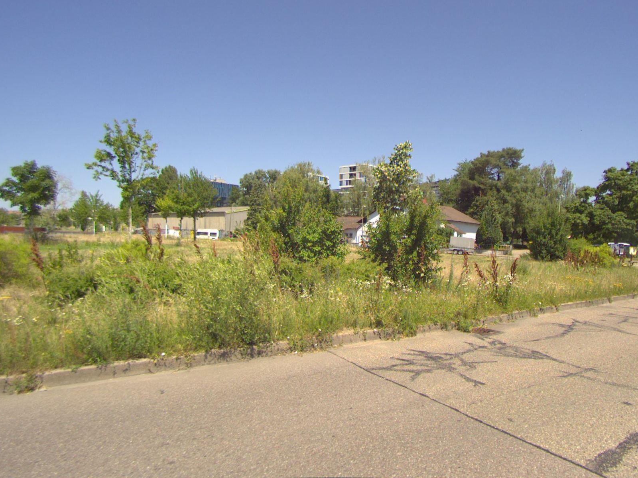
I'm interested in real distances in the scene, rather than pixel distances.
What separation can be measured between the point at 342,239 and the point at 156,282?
5.09m

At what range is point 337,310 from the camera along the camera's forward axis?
6.75 meters

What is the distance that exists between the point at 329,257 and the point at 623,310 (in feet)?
23.9

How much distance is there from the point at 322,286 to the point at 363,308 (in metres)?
1.20

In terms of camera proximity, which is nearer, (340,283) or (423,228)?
(340,283)

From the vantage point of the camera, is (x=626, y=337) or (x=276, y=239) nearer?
(x=626, y=337)

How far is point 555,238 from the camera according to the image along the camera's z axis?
2499cm

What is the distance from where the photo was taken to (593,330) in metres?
7.00

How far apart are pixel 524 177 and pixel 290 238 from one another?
71.7 meters

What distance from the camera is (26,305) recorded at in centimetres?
595

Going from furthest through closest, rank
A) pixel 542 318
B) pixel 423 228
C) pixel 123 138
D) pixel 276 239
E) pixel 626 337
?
pixel 123 138, pixel 276 239, pixel 423 228, pixel 542 318, pixel 626 337

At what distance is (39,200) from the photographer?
27680 millimetres

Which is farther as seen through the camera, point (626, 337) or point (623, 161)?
point (623, 161)

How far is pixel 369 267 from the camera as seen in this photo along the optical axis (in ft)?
30.6

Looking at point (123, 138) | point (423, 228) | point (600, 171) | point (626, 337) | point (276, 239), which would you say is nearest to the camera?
point (626, 337)

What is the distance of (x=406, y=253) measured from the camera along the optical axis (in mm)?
9887

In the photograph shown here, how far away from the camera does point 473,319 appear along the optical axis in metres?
7.66

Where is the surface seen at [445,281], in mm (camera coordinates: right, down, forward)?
(3231, 1039, 9829)

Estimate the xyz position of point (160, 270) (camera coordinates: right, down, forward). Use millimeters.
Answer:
(-2914, 558, 7418)

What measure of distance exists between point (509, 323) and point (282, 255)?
5.16 metres

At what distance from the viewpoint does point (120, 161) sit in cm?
1696

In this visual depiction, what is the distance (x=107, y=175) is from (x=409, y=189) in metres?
13.5

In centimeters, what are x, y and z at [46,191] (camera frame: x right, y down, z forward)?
(-1869, -311, 2804)
